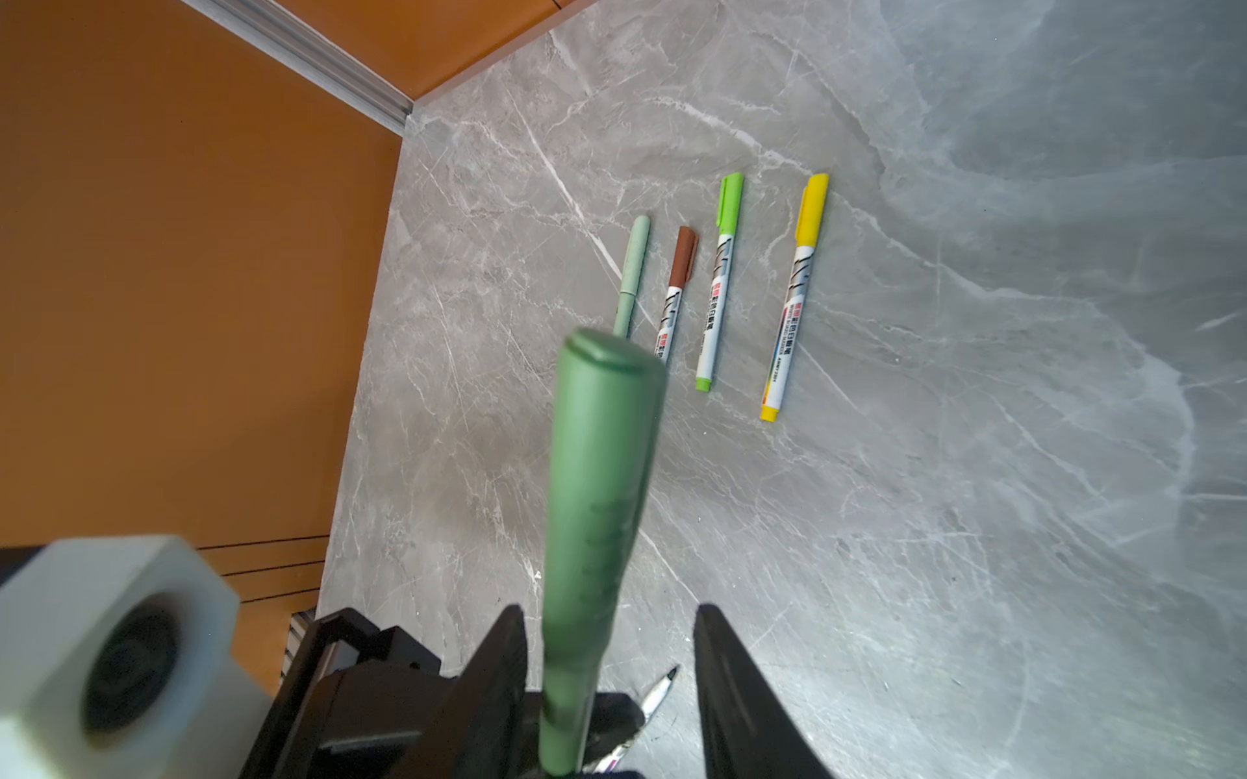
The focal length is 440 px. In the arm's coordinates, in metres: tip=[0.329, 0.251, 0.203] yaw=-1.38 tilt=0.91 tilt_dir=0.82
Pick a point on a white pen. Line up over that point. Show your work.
White pen: pixel (655, 696)
Going straight down, the gripper lands at: (612, 629)
Offset right in the picture ≈ -0.108 m (as if seen from straight overhead; perspective puts the point's pixel right of the landing spot)
Offset up in the picture ≈ -0.094 m
Picture right, in the arm's axes = (cos(yaw), sin(yaw)) = (cos(-1.38), sin(-1.38)) = (0.190, -0.982)
Picture up, in the arm's axes = (-sin(yaw), cos(yaw)) = (0.982, 0.190)
Move = offset right × picture right + offset up × picture up = -0.108 × (0.190, -0.982) + (-0.094) × (0.982, 0.190) = (-0.113, 0.088) m
Target = tip + move = (0.329, 0.251) + (-0.113, 0.088) = (0.216, 0.339) m
Distance to move = √((-0.113)² + 0.088²) = 0.143 m
Already lined up (within 0.02 m)? 0.143 ≥ 0.02, so no
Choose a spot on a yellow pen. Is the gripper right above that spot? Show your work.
Yellow pen: pixel (816, 190)
Going straight down, the gripper lands at: (612, 629)
Offset right in the picture ≈ 0.019 m
Offset up in the picture ≈ 0.192 m
Picture right, in the arm's axes = (cos(yaw), sin(yaw)) = (cos(-1.38), sin(-1.38)) = (0.190, -0.982)
Picture up, in the arm's axes = (-sin(yaw), cos(yaw)) = (0.982, 0.190)
Move = offset right × picture right + offset up × picture up = 0.019 × (0.190, -0.982) + 0.192 × (0.982, 0.190) = (0.192, 0.018) m
Target = tip + move = (0.329, 0.251) + (0.192, 0.018) = (0.521, 0.269) m
Distance to move = √(0.192² + 0.018²) = 0.193 m
Lined up (within 0.02 m)? 0.193 ≥ 0.02, so no
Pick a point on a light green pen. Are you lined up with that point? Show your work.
Light green pen: pixel (729, 190)
Going straight down, the gripper lands at: (612, 629)
Offset right in the picture ≈ -0.034 m (as if seen from straight overhead; perspective puts the point's pixel right of the landing spot)
Offset up in the picture ≈ 0.214 m
Picture right, in the arm's axes = (cos(yaw), sin(yaw)) = (cos(-1.38), sin(-1.38)) = (0.190, -0.982)
Picture up, in the arm's axes = (-sin(yaw), cos(yaw)) = (0.982, 0.190)
Move = offset right × picture right + offset up × picture up = -0.034 × (0.190, -0.982) + 0.214 × (0.982, 0.190) = (0.204, 0.074) m
Target = tip + move = (0.329, 0.251) + (0.204, 0.074) = (0.533, 0.325) m
Distance to move = √(0.204² + 0.074²) = 0.217 m
Lined up (within 0.02 m)? 0.217 ≥ 0.02, so no
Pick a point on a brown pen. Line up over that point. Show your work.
Brown pen: pixel (686, 245)
Going straight down, the gripper lands at: (612, 629)
Offset right in the picture ≈ -0.069 m (as if seen from straight overhead; perspective puts the point's pixel right of the landing spot)
Offset up in the picture ≈ 0.187 m
Picture right, in the arm's axes = (cos(yaw), sin(yaw)) = (cos(-1.38), sin(-1.38)) = (0.190, -0.982)
Picture up, in the arm's axes = (-sin(yaw), cos(yaw)) = (0.982, 0.190)
Move = offset right × picture right + offset up × picture up = -0.069 × (0.190, -0.982) + 0.187 × (0.982, 0.190) = (0.171, 0.103) m
Target = tip + move = (0.329, 0.251) + (0.171, 0.103) = (0.500, 0.354) m
Distance to move = √(0.171² + 0.103²) = 0.200 m
Already lined up (within 0.02 m)? 0.200 ≥ 0.02, so no
